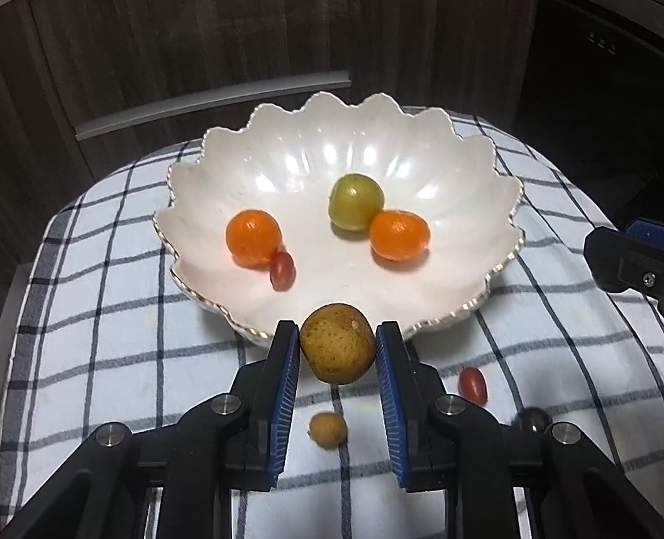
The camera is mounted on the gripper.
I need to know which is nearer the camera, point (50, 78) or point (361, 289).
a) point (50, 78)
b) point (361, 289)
b

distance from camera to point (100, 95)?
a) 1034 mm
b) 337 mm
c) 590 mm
c

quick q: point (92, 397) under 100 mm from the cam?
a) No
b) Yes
a

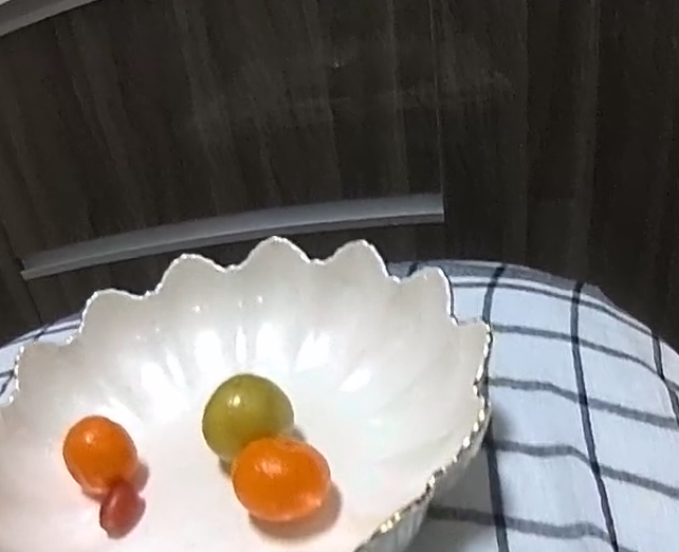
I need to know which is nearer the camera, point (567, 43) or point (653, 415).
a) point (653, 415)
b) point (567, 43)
a

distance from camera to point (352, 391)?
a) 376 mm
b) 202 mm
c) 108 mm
a

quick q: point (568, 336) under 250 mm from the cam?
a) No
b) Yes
a

